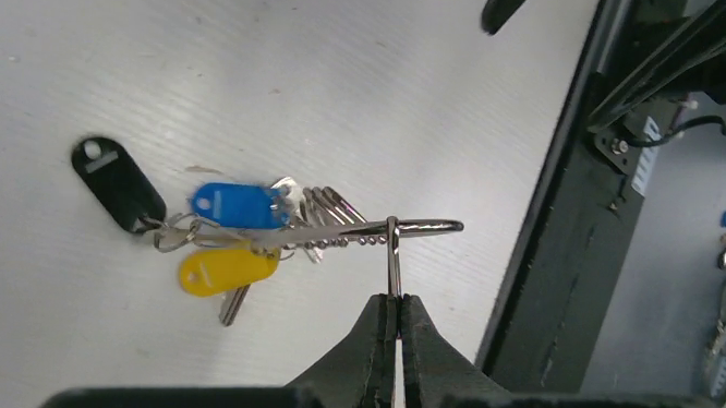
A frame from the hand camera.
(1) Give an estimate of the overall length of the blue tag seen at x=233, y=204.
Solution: About 4.6 cm.
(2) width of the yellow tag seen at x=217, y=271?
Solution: About 2.1 cm.
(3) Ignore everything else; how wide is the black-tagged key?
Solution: About 2.2 cm.
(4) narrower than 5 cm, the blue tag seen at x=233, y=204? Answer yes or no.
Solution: Yes.
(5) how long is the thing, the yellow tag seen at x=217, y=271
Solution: About 4.9 cm.
